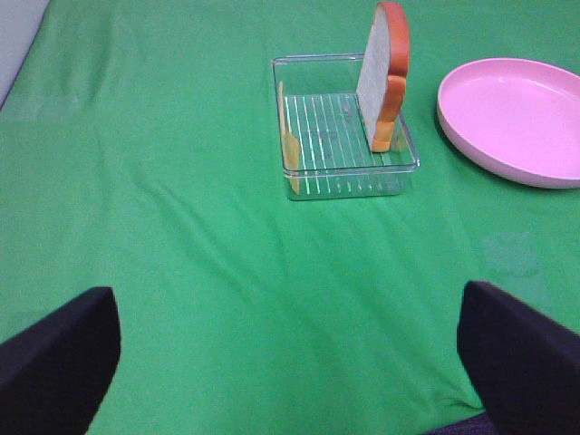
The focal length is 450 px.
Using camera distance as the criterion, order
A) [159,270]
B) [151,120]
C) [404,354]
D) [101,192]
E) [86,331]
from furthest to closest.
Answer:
1. [151,120]
2. [101,192]
3. [159,270]
4. [404,354]
5. [86,331]

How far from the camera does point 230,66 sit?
602 mm

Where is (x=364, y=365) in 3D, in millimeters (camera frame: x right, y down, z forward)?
(60, 133, 355)

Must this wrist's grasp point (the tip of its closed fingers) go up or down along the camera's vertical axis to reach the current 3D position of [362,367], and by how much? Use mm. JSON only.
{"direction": "down", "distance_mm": 102}

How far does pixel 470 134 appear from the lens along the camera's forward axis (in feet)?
1.70

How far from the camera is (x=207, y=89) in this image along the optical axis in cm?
57.2

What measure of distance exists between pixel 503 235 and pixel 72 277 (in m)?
0.40

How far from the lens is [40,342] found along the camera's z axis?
3.45 inches

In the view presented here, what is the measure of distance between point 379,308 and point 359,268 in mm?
41

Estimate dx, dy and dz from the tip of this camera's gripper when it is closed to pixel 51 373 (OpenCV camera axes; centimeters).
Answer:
(-4.6, 0.3, -3.3)

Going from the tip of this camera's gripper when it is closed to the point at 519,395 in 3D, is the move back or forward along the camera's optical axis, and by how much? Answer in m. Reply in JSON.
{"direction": "back", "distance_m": 0.026}

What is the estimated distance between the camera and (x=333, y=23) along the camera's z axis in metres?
0.68

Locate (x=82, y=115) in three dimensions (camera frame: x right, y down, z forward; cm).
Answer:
(-24.4, -9.7, 53.4)

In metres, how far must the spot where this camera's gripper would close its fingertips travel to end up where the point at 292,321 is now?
0.27

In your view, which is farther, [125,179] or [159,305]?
[125,179]

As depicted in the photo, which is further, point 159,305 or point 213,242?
point 213,242

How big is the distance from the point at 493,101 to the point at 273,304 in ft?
1.25

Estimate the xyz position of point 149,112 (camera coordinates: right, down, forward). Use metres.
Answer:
(-0.167, -0.102, 0.540)

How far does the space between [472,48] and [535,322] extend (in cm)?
63.2

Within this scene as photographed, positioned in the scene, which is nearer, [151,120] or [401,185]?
[401,185]

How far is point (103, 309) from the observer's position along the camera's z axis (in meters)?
0.11

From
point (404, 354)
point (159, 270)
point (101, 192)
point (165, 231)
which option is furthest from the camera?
point (101, 192)

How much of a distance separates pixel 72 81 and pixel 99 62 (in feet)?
0.16

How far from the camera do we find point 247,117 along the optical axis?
54.0cm

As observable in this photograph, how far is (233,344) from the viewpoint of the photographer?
1.192 ft

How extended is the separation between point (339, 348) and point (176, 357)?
0.427ft

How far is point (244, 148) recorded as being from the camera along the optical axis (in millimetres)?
506
